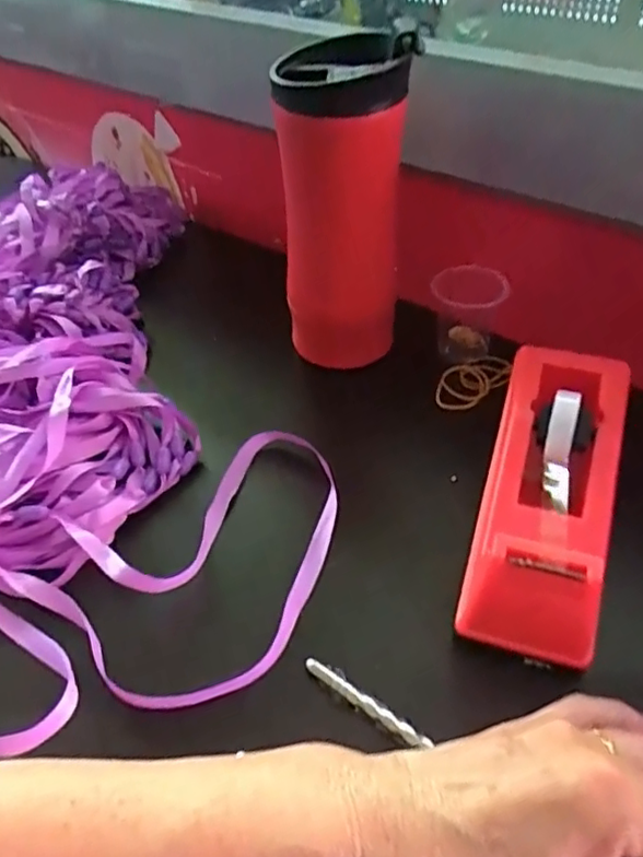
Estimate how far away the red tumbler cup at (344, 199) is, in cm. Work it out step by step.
Endpoints: (344, 34), (344, 368)
Physical size: about 20.9 cm
Size in pixels = 368 - 34 = 334 px
Focal length: about 670 px
Distance = focal length * physical size / size in pixels = 670 * 20.9 / 334 = 41.9 cm
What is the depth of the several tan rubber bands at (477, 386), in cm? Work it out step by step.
Endpoints: (434, 394), (510, 374)
Physical size: about 5.2 cm
Size in pixels = sqrt((510 - 434)^2 + (394 - 374)^2) = 79 px
Distance = focal length * physical size / size in pixels = 670 * 5.2 / 79 = 44.1 cm
